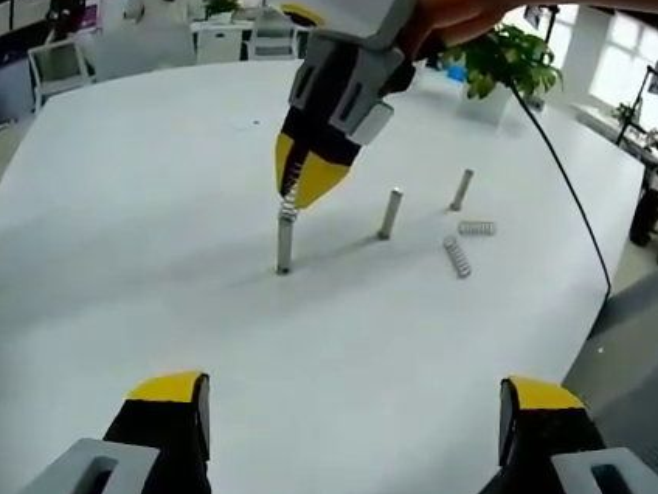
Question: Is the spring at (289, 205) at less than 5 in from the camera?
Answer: no

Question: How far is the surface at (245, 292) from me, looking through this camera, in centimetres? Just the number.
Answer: 27.2

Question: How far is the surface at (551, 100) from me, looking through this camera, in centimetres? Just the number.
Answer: 409.3

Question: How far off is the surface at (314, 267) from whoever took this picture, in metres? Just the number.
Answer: 0.304

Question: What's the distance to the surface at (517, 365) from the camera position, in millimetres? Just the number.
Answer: 239

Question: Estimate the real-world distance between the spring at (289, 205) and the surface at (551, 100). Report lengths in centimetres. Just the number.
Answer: 581.0

